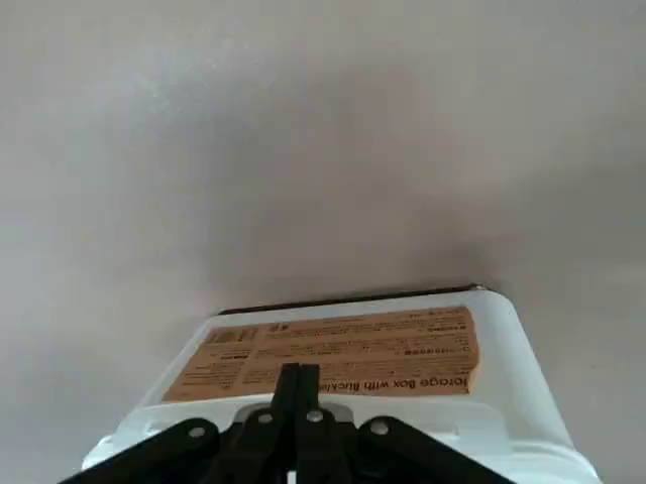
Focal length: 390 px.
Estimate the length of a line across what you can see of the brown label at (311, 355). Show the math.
Physical size ≈ 15.0 cm
Edge pixels: (188, 360), (478, 350)
Size in the image = √((478 − 188)² + (360 − 350)²) = 290 px
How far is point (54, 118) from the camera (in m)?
0.222
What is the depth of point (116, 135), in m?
0.220
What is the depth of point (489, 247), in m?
0.209
